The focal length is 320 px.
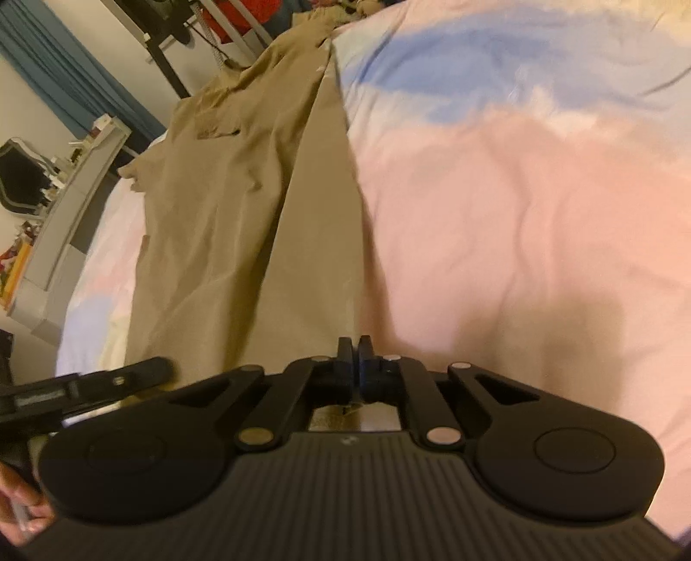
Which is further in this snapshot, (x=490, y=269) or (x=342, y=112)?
(x=342, y=112)

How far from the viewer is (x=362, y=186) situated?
0.833 ft

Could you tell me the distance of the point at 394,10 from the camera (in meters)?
0.415

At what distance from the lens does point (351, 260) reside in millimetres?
212

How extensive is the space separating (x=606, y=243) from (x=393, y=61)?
1.051ft

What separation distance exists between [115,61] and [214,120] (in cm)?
167.8

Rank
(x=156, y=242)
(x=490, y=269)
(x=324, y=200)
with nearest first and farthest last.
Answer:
(x=490, y=269), (x=324, y=200), (x=156, y=242)

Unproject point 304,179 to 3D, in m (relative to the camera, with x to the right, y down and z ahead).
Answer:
(-0.041, -0.079, 0.269)

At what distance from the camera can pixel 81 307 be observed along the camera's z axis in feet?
1.428

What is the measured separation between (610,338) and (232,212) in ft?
1.020

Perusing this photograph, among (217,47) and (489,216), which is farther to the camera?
(217,47)

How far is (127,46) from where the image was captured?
1.129m

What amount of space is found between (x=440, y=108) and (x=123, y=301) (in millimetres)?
456

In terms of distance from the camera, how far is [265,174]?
293 millimetres

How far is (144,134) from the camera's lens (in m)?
1.534

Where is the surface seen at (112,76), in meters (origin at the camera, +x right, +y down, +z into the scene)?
(-1.420, -1.156, 1.238)

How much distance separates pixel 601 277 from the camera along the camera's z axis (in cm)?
14.2

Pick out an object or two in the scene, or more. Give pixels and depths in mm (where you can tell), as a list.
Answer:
- grey desk (56, 241)
- metal rack (168, 70): 879 mm
